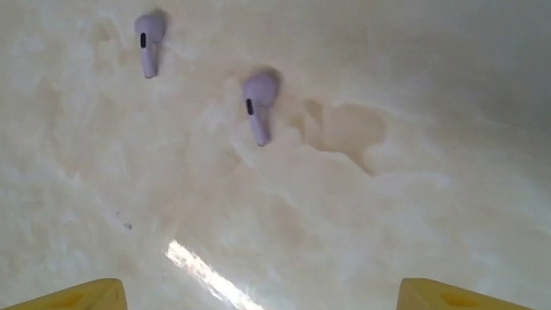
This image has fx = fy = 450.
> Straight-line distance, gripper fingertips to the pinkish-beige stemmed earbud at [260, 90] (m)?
0.131 meters
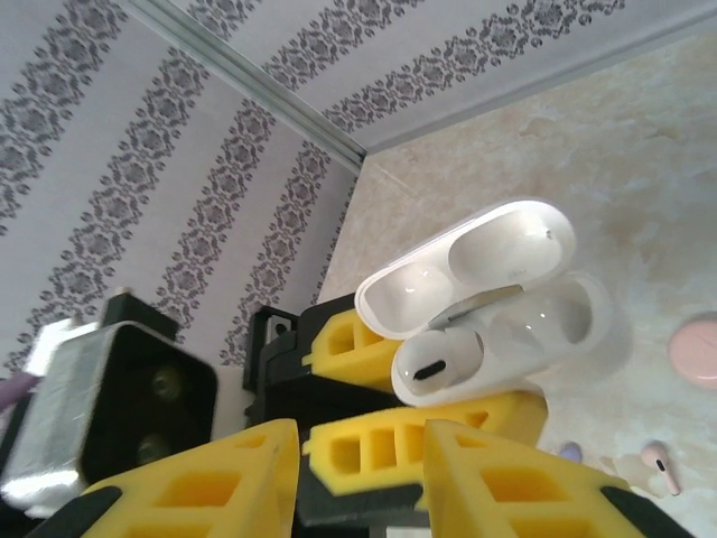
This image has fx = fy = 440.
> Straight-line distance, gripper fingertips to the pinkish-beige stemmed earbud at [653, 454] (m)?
0.334 meters
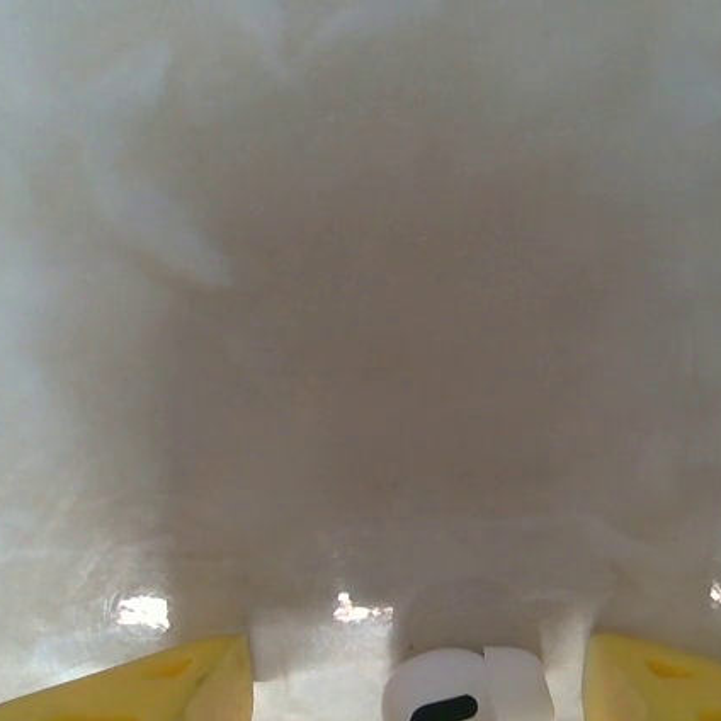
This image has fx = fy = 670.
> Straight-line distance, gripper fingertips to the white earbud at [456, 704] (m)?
0.013 meters
